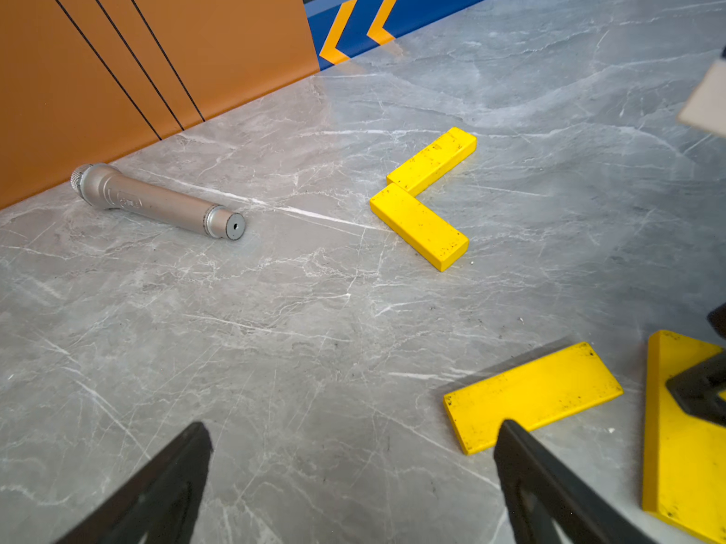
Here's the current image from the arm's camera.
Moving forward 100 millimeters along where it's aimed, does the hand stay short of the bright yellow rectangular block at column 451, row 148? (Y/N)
Y.
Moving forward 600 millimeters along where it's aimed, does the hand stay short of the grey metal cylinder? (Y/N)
N.
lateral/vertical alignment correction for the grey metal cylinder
271 millimeters to the left, 0 millimeters up.
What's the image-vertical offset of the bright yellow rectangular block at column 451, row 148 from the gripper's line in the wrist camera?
44 millimeters up.
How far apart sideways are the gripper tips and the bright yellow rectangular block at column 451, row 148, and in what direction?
93 millimeters to the right.
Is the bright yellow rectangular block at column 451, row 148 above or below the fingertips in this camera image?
Above.
